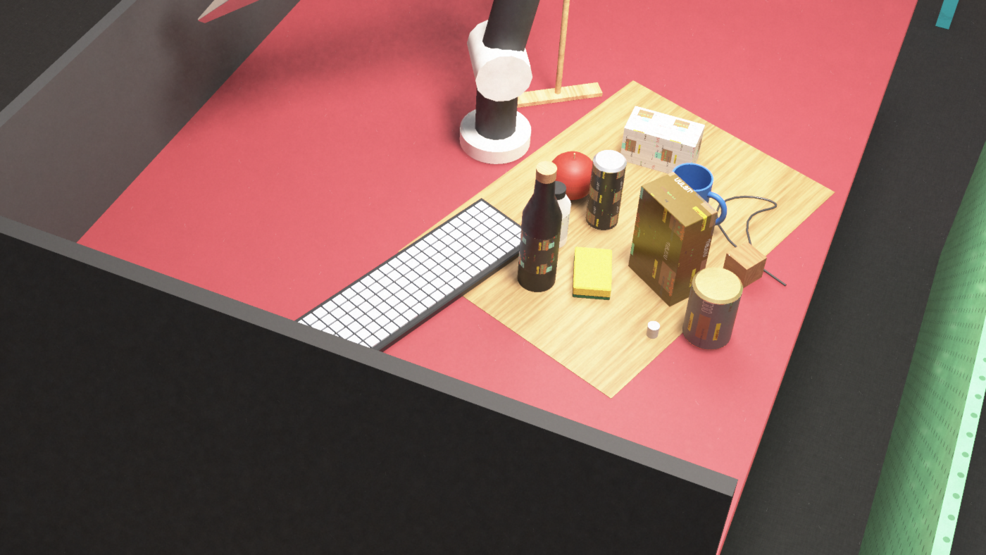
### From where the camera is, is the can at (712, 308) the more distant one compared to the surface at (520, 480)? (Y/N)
Y

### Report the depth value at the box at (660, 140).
2.25 m

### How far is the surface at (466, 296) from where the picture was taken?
2.08 m

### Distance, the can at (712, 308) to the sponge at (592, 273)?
0.22 m

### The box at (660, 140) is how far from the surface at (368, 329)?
0.61 m

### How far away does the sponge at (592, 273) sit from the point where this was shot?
2.10 m

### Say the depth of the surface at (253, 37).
2.47 m

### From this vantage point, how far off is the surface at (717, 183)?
2.29 m

